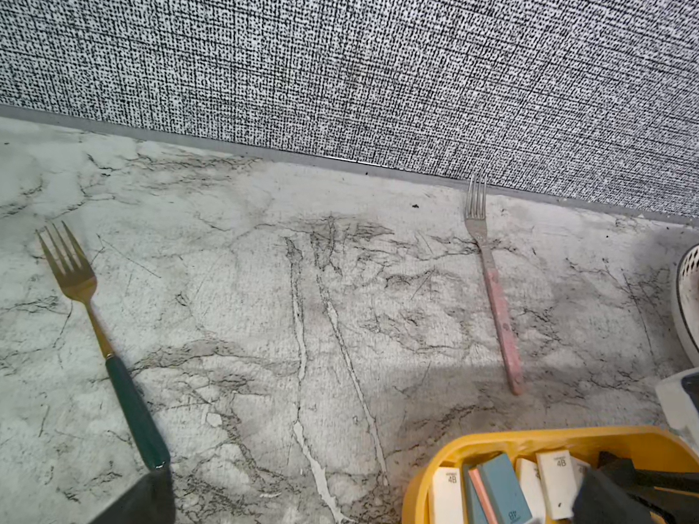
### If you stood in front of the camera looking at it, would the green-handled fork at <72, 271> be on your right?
yes

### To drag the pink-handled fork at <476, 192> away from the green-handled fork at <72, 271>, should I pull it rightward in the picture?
yes

